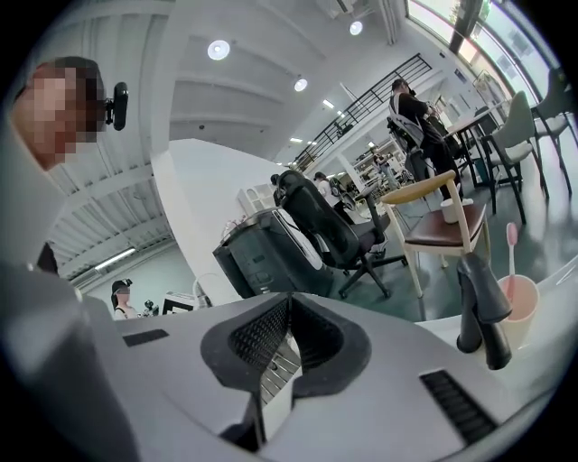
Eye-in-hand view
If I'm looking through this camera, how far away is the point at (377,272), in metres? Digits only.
1.13
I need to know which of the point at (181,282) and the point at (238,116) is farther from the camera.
point at (238,116)
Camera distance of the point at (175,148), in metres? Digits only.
2.04
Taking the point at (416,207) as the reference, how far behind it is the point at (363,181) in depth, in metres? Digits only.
3.30
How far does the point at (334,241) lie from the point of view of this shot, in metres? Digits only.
0.91
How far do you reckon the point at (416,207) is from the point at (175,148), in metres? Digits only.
4.50
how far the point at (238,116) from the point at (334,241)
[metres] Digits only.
6.29
